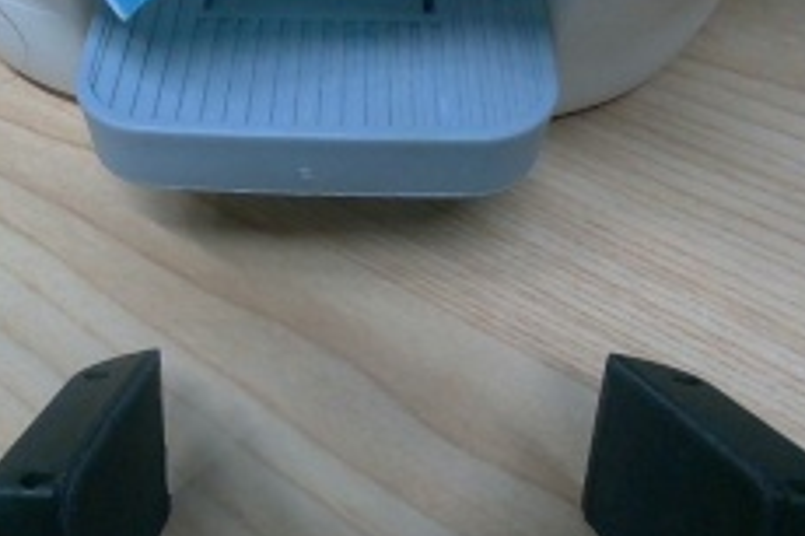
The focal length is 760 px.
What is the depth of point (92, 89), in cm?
10.6
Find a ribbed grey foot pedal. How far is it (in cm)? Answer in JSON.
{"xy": [274, 85], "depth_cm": 10.7}
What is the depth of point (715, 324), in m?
0.123
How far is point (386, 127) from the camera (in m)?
0.102
